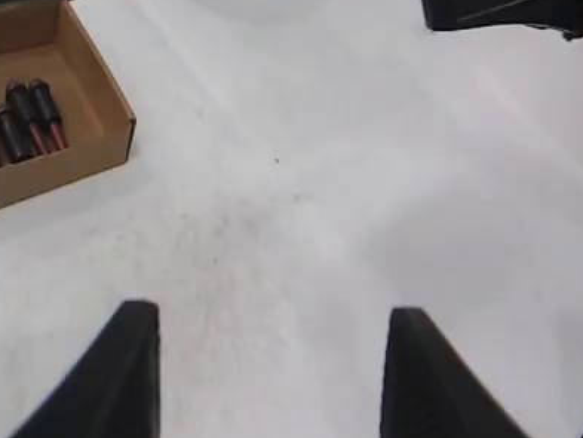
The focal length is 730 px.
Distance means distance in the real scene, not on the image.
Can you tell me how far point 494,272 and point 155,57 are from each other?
1.153 ft

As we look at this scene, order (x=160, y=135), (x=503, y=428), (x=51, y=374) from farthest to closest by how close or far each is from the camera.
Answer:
(x=160, y=135), (x=51, y=374), (x=503, y=428)

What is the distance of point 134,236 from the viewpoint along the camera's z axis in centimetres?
52.3

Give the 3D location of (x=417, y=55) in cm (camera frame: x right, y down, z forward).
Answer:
(13.8, -17.8, 79.2)

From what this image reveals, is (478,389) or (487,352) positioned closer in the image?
(478,389)

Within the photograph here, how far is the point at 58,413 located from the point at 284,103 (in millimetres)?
596

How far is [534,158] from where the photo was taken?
2.376 ft

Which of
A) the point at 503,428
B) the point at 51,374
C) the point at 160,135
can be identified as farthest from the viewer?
the point at 160,135

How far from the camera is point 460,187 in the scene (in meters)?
0.661

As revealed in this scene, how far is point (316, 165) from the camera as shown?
0.628m

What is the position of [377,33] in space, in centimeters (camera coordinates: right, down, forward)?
(9.6, -20.5, 79.8)

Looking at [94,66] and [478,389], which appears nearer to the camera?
[478,389]

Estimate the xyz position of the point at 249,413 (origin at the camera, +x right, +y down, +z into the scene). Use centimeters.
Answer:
(-2.5, 11.6, 45.9)

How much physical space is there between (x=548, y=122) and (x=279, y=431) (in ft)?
1.451

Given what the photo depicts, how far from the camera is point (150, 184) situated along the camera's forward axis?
0.560 meters

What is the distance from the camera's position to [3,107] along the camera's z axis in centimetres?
54.2

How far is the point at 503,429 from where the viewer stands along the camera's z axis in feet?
0.298

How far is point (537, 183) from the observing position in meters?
0.697

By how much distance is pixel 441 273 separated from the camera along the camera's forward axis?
583mm

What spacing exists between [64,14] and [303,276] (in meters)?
0.296

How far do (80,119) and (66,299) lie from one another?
162mm

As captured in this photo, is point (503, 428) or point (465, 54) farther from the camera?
point (465, 54)
